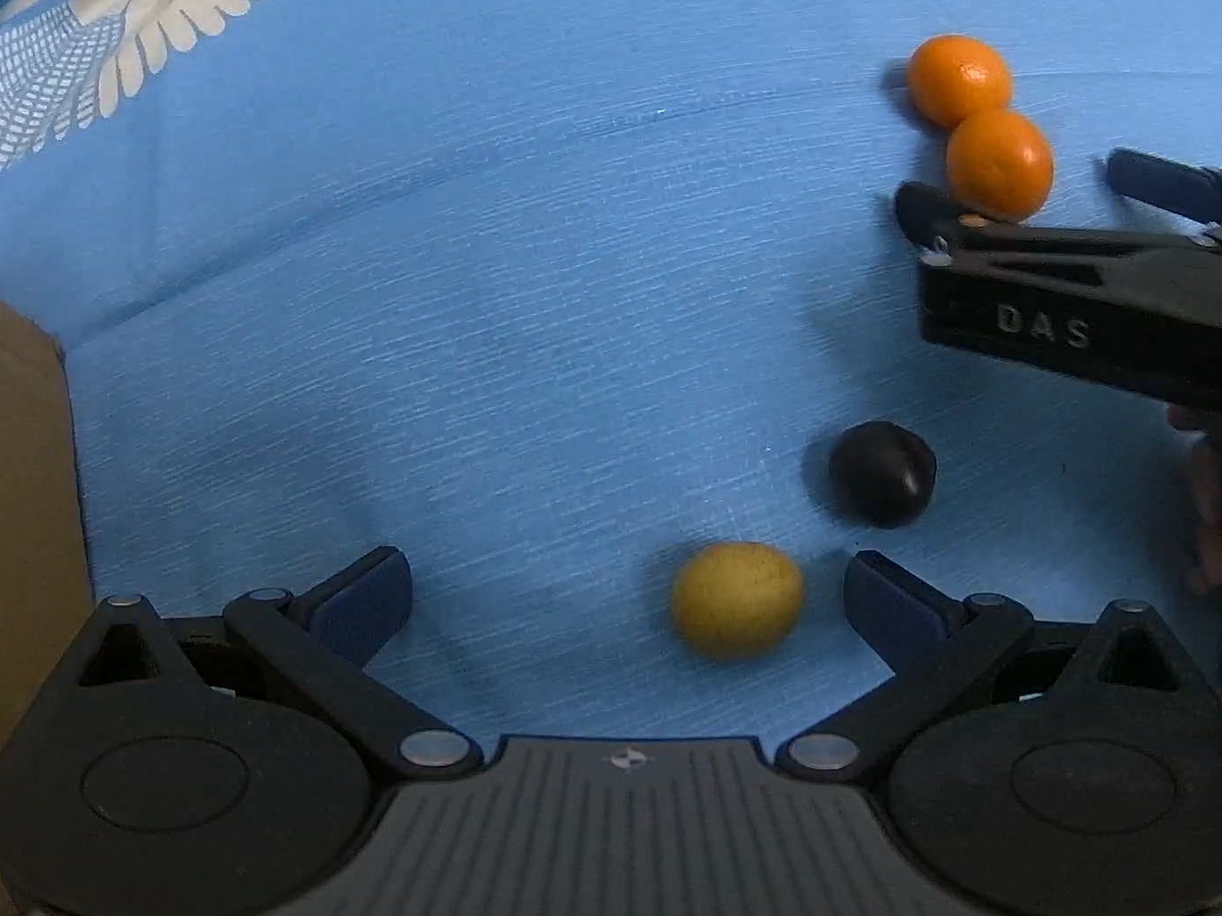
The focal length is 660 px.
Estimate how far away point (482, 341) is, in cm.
16.4
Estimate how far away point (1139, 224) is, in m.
0.190
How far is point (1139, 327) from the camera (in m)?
0.098
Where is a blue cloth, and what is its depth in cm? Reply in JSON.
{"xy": [473, 245], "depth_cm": 17.4}
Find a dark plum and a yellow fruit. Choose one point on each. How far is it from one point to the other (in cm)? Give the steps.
Dark plum: pixel (880, 474), depth ≈ 14.1 cm
Yellow fruit: pixel (735, 599), depth ≈ 12.8 cm
Gap across the image ≈ 4.2 cm
Depth gap = 14.1 − 12.8 = 1.3 cm
Distance = √(gap across the image² + depth gap²) = √(4.2² + 1.3²) = 4.4 cm
